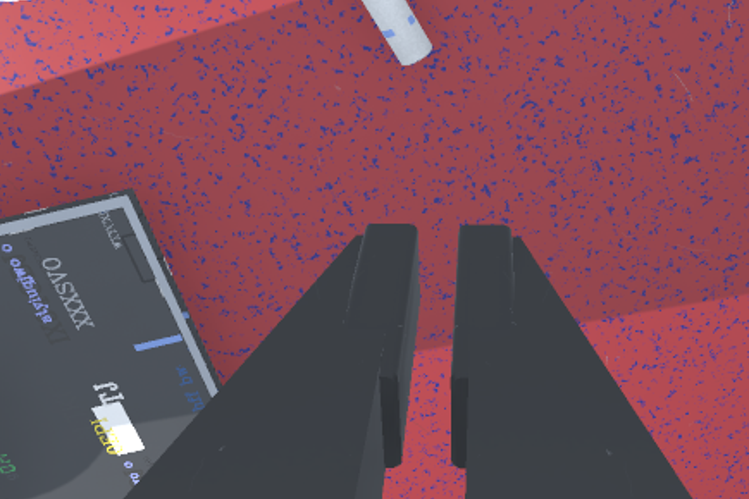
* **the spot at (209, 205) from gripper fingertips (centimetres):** 16.1
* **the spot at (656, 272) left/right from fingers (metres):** right 0.068
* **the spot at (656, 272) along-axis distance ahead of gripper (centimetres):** 14.5
